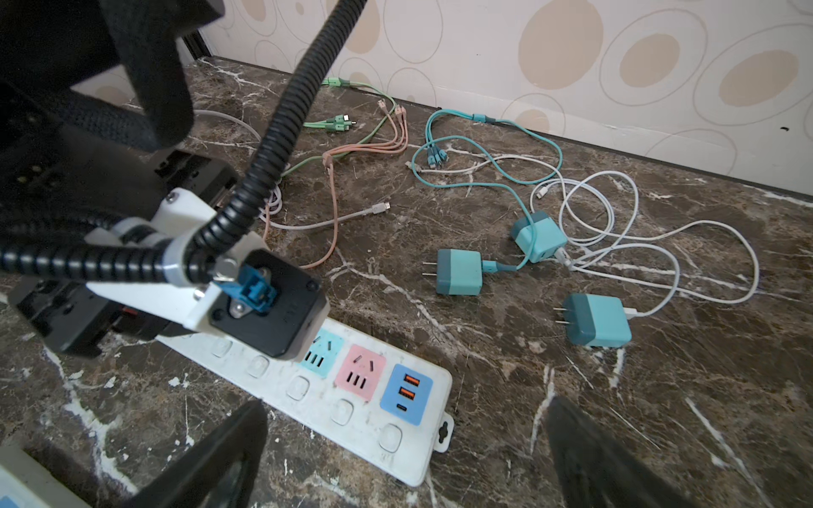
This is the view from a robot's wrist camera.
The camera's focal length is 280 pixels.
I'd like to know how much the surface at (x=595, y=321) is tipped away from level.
About 2°

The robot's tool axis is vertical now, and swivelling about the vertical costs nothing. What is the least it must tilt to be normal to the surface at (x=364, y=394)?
About 1°

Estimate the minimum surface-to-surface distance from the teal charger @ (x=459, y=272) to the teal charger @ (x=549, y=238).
About 5.5 cm

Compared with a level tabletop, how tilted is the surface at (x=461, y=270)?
About 3°

